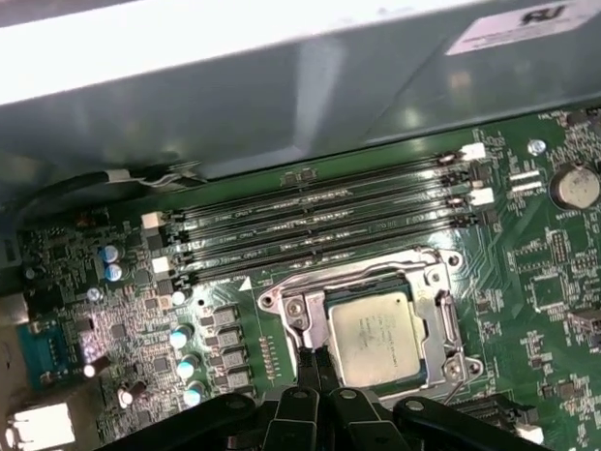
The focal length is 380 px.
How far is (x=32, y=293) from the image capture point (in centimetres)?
16.9

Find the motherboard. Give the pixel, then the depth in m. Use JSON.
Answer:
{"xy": [549, 277], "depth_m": 0.196}

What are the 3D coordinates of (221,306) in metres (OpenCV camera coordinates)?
(-0.040, 0.041, 0.191)

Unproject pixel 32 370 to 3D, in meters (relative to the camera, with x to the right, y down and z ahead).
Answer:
(-0.127, 0.069, 0.176)

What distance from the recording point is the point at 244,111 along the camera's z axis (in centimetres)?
10.8

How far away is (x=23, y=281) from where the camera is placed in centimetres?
17.9

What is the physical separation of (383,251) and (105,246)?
0.139 metres

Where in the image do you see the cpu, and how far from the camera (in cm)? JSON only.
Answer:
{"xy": [376, 335], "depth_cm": 18.5}

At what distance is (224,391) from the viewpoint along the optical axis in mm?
191

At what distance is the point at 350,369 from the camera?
7.29 inches

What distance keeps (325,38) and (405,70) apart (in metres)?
0.032

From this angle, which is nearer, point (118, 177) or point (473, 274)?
point (118, 177)

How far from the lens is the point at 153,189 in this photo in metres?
0.184

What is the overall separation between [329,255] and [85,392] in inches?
5.27

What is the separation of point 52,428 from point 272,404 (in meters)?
0.116

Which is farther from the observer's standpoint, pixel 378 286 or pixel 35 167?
pixel 378 286

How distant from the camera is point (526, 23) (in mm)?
81

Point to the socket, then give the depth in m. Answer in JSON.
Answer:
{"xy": [442, 306], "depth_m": 0.188}

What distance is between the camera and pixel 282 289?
19.0 cm

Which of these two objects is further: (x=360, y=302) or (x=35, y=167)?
(x=360, y=302)
